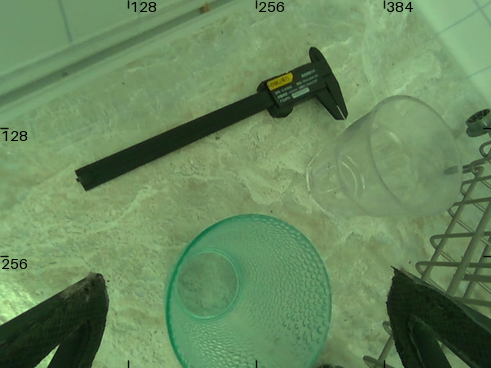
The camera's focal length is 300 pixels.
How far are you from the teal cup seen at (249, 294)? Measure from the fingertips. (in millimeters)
126mm
